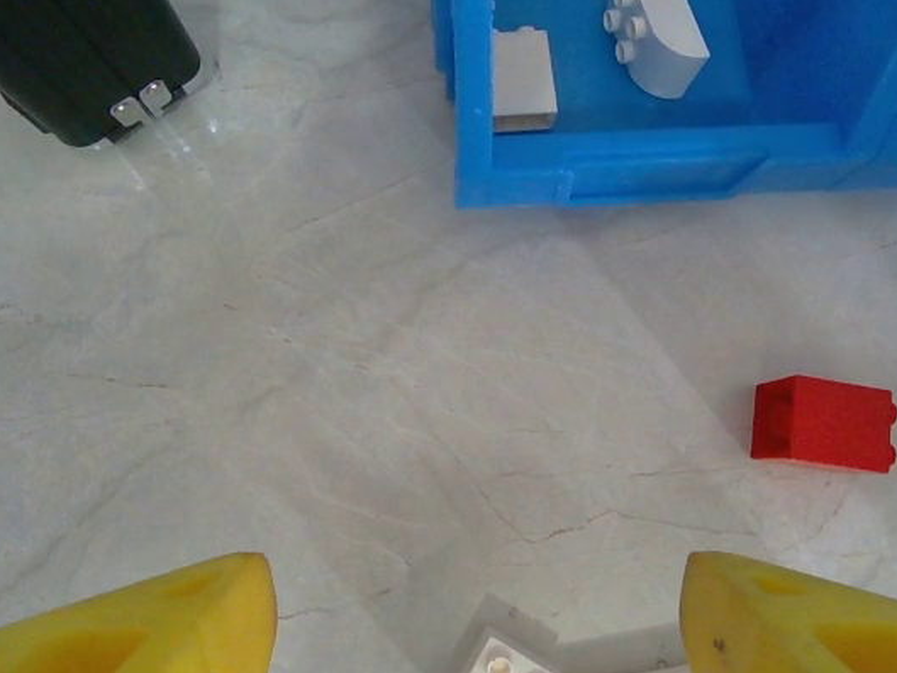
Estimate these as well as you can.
from the camera's view, the white lego at 648,17 is, relative to the red lego at 818,421, on the left.
The vertical direction in the picture that takes the red lego at 818,421 to the blue tray at 863,68 is up.
from the camera's view, the white lego at 648,17 is, relative to the blue tray at 863,68, on the left.
The vertical direction in the picture that takes the white lego at 648,17 to the red lego at 818,421 is down.
